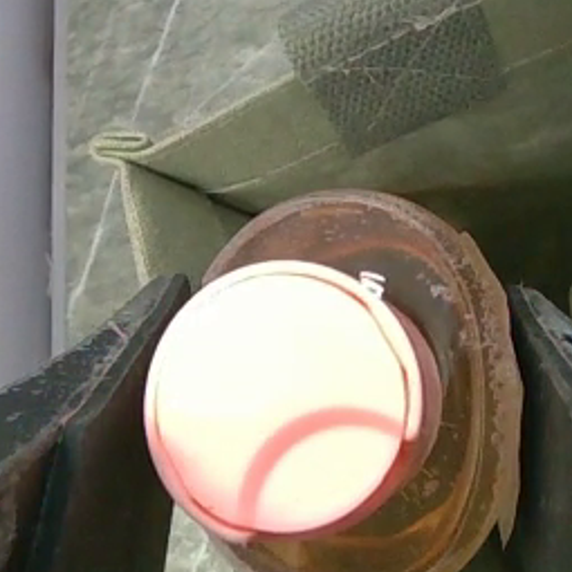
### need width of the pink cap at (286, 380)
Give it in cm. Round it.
3 cm

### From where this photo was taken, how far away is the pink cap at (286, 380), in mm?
97 mm

